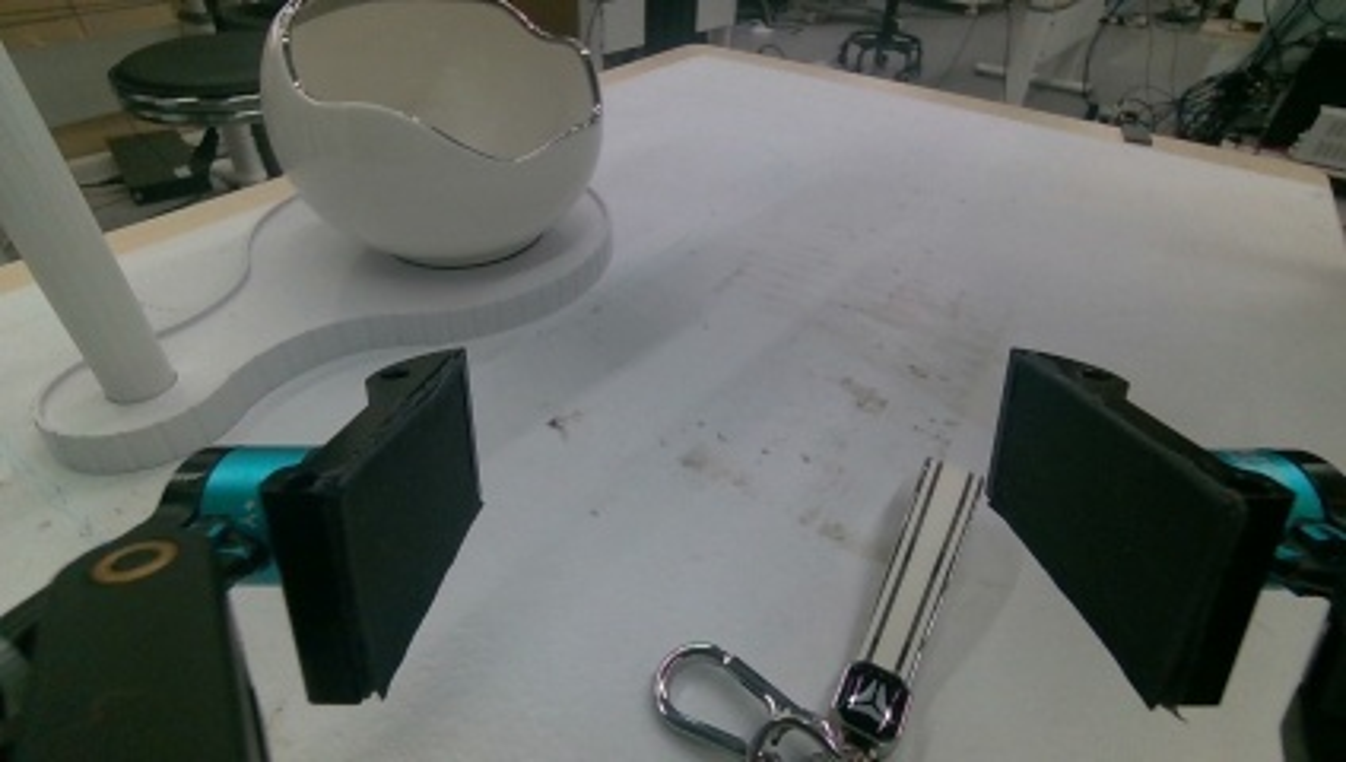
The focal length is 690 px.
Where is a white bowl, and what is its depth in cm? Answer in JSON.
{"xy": [433, 103], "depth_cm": 32.8}
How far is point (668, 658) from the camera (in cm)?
17.4
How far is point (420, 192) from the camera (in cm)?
25.0
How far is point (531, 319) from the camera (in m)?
0.294
